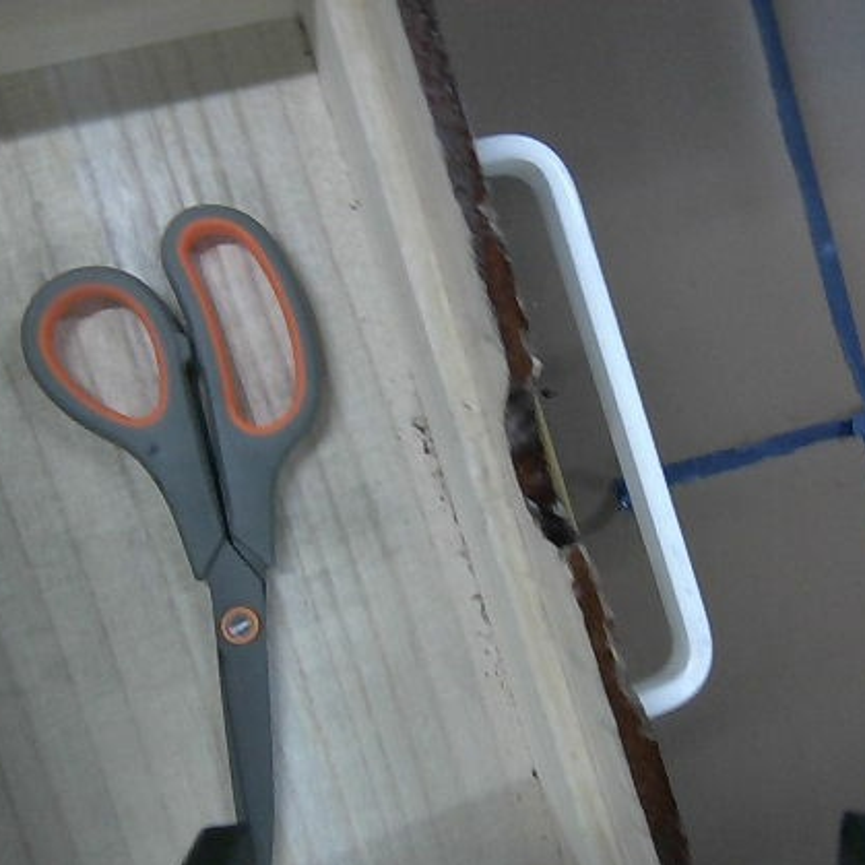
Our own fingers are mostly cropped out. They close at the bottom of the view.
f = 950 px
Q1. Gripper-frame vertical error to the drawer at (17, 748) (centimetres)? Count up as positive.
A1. -2

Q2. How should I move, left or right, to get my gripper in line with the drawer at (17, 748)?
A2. left

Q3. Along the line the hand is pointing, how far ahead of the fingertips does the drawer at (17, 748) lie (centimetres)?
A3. 11

